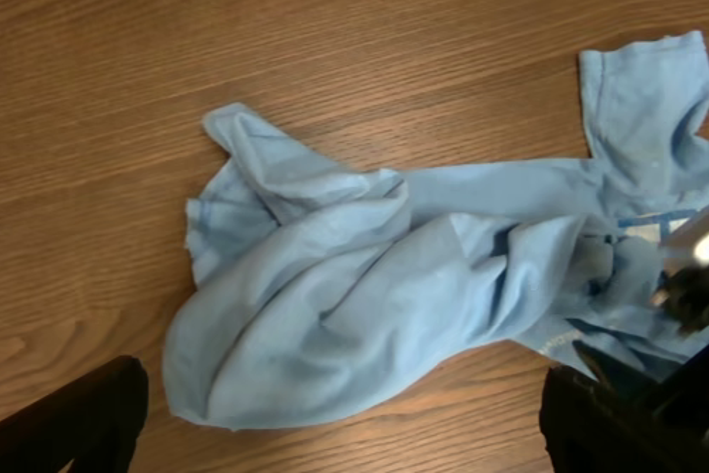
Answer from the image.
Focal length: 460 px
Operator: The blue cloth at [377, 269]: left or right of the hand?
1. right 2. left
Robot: 1
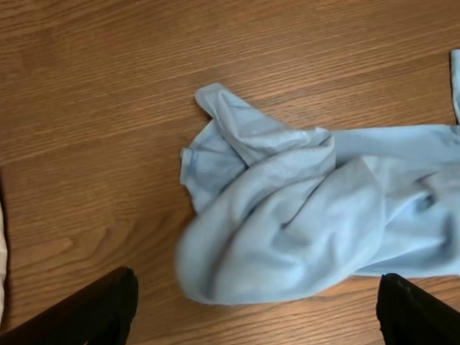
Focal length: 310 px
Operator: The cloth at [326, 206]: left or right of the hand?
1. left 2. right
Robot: 2
